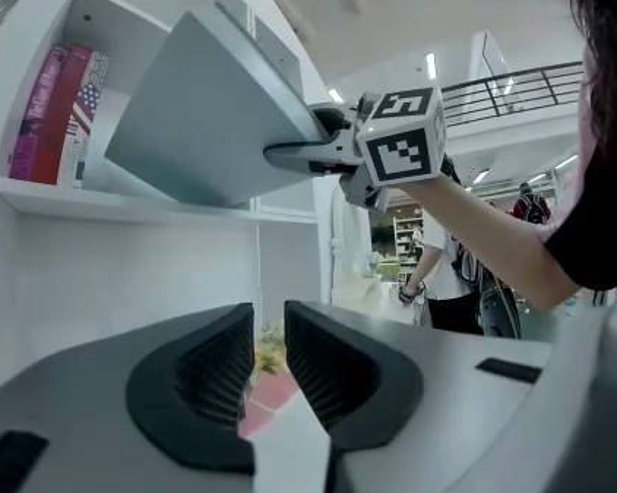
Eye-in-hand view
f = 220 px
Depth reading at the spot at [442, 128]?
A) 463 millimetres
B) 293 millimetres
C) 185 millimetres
C
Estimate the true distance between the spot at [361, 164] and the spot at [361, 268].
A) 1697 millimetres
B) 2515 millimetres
A
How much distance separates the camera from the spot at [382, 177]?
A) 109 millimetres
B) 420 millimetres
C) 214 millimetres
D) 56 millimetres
C
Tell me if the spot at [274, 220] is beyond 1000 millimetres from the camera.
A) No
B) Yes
A
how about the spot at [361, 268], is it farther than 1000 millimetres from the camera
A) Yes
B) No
A
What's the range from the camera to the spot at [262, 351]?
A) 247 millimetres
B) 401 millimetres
B
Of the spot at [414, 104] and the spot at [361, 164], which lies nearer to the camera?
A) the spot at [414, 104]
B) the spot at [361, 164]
A
